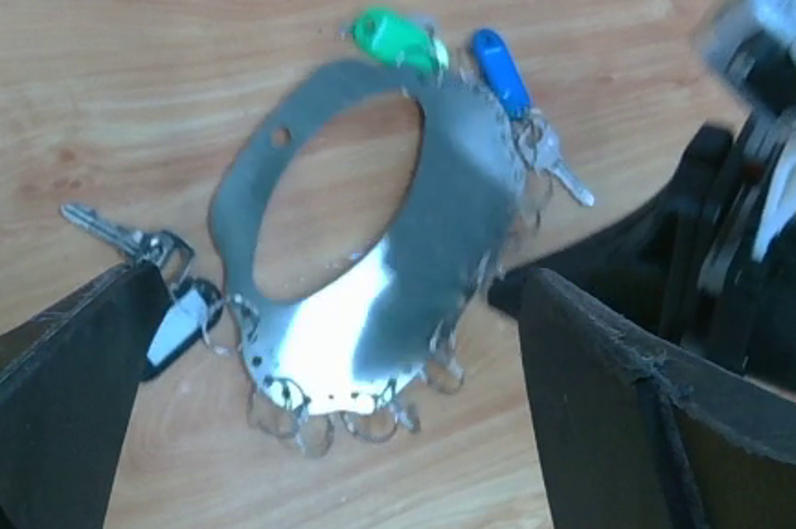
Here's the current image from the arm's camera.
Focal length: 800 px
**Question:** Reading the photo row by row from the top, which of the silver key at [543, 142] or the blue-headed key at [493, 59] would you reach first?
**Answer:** The blue-headed key

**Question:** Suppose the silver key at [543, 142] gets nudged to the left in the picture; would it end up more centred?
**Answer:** Yes

